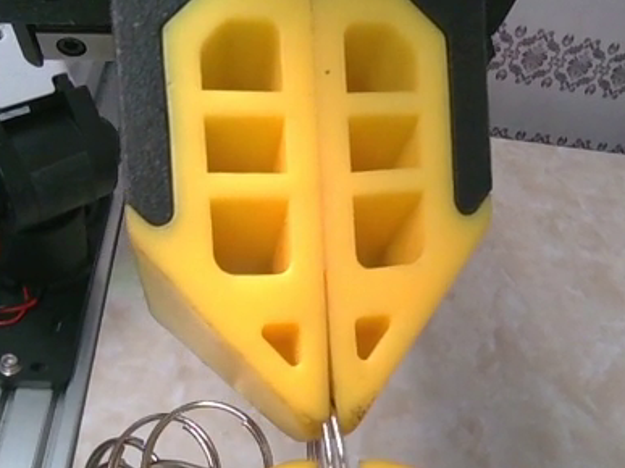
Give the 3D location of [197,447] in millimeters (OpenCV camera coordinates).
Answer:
(-71, 133, 393)

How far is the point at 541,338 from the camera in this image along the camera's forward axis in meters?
0.513

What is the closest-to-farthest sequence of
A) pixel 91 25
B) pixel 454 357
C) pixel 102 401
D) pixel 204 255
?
pixel 204 255, pixel 91 25, pixel 102 401, pixel 454 357

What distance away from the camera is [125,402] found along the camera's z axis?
40.8cm

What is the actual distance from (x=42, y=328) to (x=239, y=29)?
39.0cm

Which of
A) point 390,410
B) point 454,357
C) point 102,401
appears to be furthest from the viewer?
point 454,357

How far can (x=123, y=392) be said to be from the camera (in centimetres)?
41.2

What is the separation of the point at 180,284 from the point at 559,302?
1.717 feet

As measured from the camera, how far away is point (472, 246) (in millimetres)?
90

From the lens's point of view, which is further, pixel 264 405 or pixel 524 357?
pixel 524 357

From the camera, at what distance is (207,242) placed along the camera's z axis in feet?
0.273

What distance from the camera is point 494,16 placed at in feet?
0.441

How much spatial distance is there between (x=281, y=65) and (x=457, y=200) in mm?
31

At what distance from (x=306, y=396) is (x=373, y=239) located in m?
0.027

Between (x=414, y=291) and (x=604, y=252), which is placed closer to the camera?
(x=414, y=291)

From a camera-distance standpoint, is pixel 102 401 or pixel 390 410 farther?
pixel 390 410

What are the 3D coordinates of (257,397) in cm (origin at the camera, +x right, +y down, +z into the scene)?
(-0.8, 2.4, 9.3)

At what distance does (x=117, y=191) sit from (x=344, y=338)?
1.580 ft

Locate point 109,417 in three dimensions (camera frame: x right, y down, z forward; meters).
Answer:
(-0.127, 0.115, 0.399)

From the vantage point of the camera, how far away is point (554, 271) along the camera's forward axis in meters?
0.576

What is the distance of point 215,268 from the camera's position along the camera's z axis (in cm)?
8.3

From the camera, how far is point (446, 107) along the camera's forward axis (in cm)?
9.1

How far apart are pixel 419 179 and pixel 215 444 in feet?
1.139
